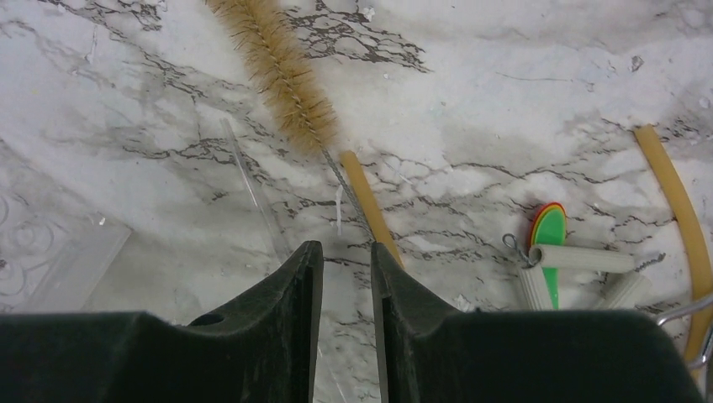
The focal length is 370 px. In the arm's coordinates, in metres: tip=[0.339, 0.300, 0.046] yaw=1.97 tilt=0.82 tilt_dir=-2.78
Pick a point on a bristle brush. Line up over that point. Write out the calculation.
Bristle brush: at (253, 18)
Spot straight below the gripper: (345, 239)
Gap right in the image ~ -0.040 m
Gap up in the image ~ 0.101 m
Image right, in the arm's axes = (cos(yaw), sin(yaw)) = (cos(1.97), sin(1.97)) = (-0.389, 0.921)
Image up, in the arm's axes = (-sin(yaw), cos(yaw)) = (-0.921, -0.389)
Move = gap right * image right + gap up * image up = -0.040 * (-0.389, 0.921) + 0.101 * (-0.921, -0.389) = (-0.077, -0.076) m
Goal = tip + move = (0.339, 0.300) + (-0.077, -0.076) = (0.262, 0.224) m
Distance to move = sqrt((-0.077)**2 + (-0.076)**2) = 0.108 m
Lined up before the move (within 0.02 m)? 0.108 >= 0.02, so no
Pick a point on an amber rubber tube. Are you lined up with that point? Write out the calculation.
Amber rubber tube: at (350, 163)
Spot straight below the gripper: (345, 239)
Gap right in the image ~ 0.003 m
Gap up in the image ~ 0.037 m
Image right, in the arm's axes = (cos(yaw), sin(yaw)) = (cos(1.97), sin(1.97)) = (-0.389, 0.921)
Image up, in the arm's axes = (-sin(yaw), cos(yaw)) = (-0.921, -0.389)
Move = gap right * image right + gap up * image up = 0.003 * (-0.389, 0.921) + 0.037 * (-0.921, -0.389) = (-0.035, -0.012) m
Goal = tip + move = (0.339, 0.300) + (-0.035, -0.012) = (0.304, 0.288) m
Distance to move = sqrt((-0.035)**2 + (-0.012)**2) = 0.037 m
Lined up (within 0.02 m)? 0.037 >= 0.02, so no
